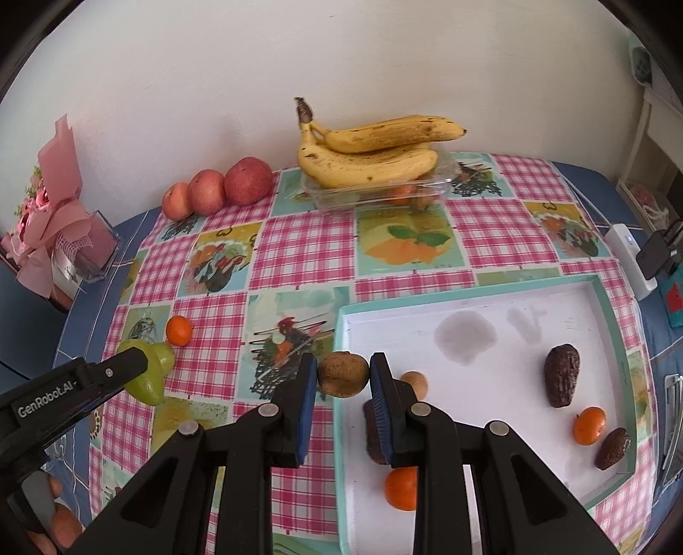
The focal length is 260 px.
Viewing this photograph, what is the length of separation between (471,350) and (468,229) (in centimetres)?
14.5

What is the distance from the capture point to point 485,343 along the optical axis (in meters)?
0.206

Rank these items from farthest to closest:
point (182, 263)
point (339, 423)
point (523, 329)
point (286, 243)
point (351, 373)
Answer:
1. point (182, 263)
2. point (286, 243)
3. point (523, 329)
4. point (339, 423)
5. point (351, 373)

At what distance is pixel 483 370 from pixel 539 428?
0.082 m

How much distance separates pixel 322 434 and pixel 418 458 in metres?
0.160

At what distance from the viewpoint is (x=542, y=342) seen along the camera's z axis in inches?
7.57

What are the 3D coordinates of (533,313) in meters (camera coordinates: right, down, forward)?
(0.192, 0.019, 0.207)

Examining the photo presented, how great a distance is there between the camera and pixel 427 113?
0.320 metres

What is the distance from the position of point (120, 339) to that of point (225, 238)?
238 mm

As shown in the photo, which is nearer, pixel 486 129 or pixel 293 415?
pixel 293 415

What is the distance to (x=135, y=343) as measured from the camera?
14.5 centimetres

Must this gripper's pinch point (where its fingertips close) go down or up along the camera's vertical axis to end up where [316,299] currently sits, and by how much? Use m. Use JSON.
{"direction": "up", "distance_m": 0.031}

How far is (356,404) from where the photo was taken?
0.671 feet

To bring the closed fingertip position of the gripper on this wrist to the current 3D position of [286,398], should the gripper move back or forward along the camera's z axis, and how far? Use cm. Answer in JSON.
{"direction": "back", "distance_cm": 4.6}

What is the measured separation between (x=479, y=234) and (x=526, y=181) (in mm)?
176

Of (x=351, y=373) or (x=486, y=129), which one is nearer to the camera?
(x=351, y=373)

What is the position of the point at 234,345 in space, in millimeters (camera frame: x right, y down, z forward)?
(-113, 55, 259)

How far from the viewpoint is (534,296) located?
0.697 ft

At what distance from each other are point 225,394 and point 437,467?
23.7cm

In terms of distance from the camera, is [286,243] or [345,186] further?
[286,243]

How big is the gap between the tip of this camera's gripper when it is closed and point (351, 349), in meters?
0.100

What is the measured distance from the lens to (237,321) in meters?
0.272

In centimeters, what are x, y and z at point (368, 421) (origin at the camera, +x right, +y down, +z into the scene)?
(2.1, 9.6, 18.0)

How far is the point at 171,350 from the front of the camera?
251 millimetres

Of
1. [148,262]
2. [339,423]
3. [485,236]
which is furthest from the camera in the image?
[148,262]

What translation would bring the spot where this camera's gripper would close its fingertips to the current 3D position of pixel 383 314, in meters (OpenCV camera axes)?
(0.038, -0.017, 0.103)

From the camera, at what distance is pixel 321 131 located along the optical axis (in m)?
0.274
